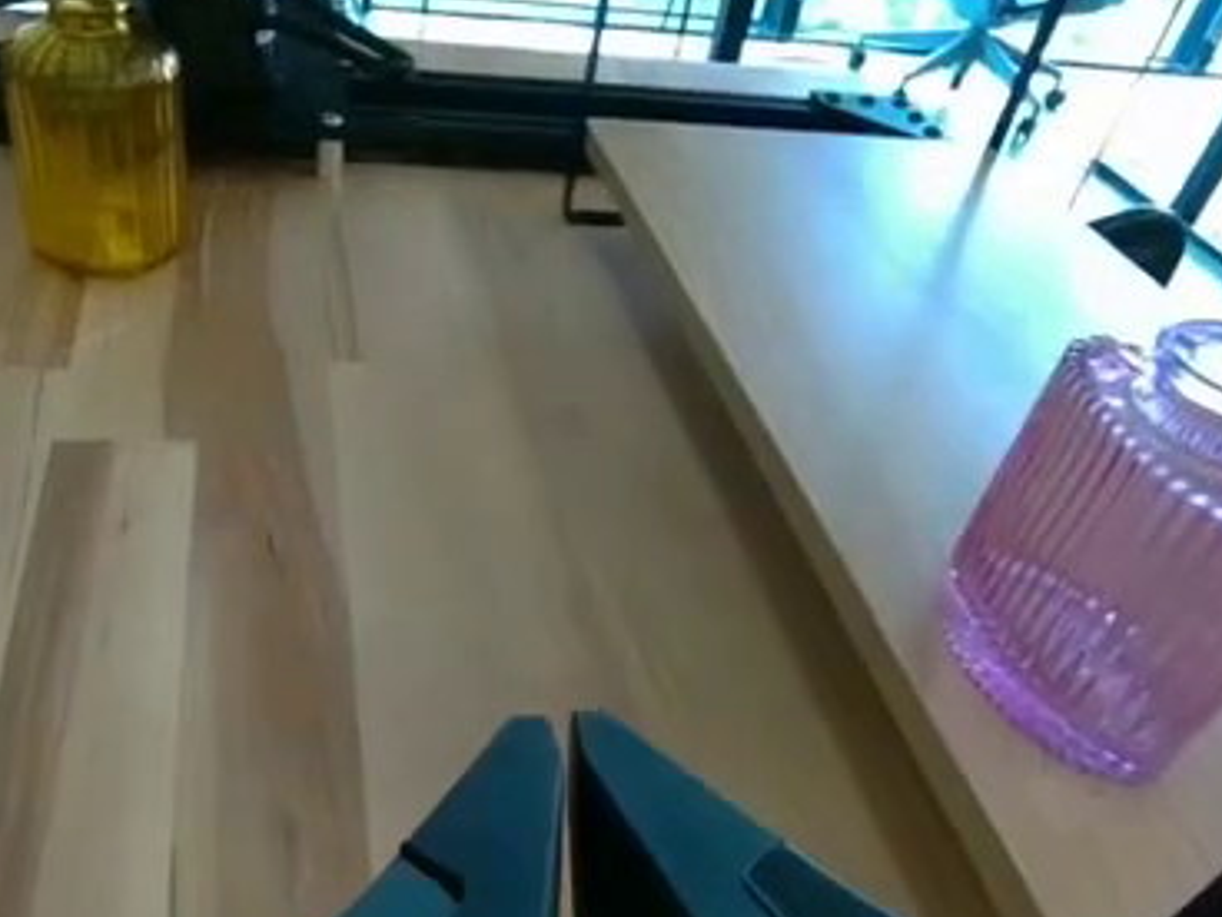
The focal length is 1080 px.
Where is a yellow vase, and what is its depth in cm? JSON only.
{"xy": [87, 64], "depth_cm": 36.6}
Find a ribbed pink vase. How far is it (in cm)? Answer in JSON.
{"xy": [1173, 523], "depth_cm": 19.2}
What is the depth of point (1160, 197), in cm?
290.5
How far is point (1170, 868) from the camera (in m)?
0.209
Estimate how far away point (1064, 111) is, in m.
3.213
